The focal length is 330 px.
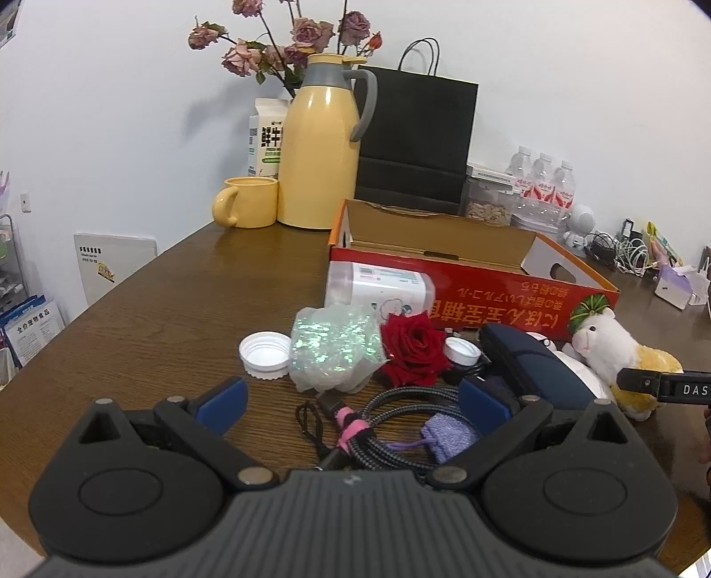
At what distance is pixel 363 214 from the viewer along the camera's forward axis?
482 millimetres

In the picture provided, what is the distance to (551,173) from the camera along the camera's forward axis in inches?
27.02

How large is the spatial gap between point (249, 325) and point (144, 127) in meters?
0.835

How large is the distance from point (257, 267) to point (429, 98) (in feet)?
1.588

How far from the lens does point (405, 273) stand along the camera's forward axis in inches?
10.22

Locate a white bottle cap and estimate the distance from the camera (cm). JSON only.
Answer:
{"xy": [265, 355], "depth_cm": 22.9}

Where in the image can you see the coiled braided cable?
(400, 423)

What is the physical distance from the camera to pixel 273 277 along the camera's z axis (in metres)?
0.380

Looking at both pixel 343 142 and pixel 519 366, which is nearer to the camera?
pixel 519 366

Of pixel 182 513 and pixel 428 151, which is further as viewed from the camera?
pixel 428 151

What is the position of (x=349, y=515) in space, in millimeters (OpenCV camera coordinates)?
(-1, 38, 48)

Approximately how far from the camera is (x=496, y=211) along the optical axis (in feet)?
2.097

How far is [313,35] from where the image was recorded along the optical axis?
0.443 meters

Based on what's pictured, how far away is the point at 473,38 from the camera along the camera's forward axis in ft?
1.874

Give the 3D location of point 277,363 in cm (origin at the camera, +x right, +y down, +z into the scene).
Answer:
(-5.3, 4.6, 22.3)

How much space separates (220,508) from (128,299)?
1.088 feet

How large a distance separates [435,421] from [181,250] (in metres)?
0.402

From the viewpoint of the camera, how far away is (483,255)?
1.665ft

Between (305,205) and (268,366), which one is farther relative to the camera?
(305,205)
